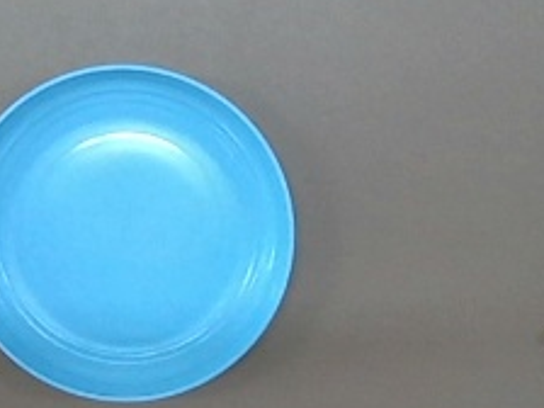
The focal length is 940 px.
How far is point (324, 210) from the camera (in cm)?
57.2
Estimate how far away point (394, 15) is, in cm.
55.9
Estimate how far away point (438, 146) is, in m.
0.569
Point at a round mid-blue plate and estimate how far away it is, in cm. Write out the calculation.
Location: (125, 210)
Edges: (123, 66), (123, 399)
Span in the image = 399 - 66 = 333 px
True span: about 19.5 cm
Distance = focal length * true span / span in the image = 940 * 19.5 / 333 = 55.0 cm
